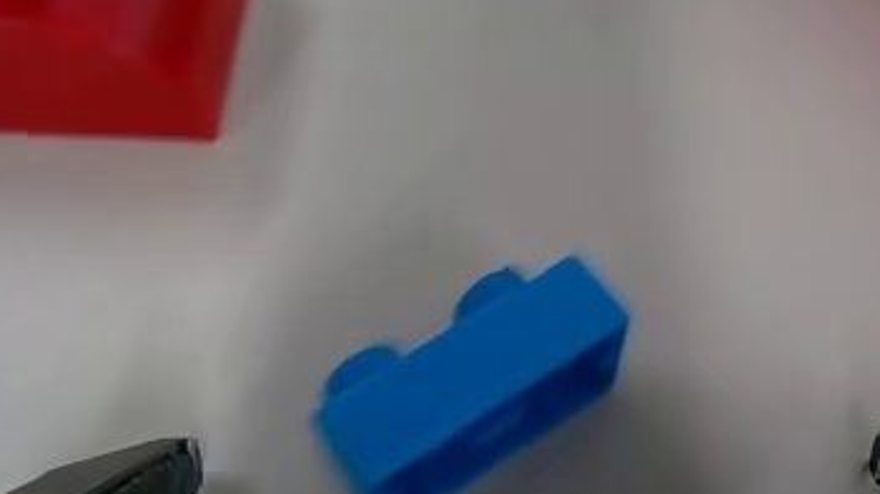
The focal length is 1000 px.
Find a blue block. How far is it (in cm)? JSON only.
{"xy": [472, 392], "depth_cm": 9.0}
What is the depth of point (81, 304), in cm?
11.3
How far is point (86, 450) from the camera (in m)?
0.104
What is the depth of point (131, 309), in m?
0.113
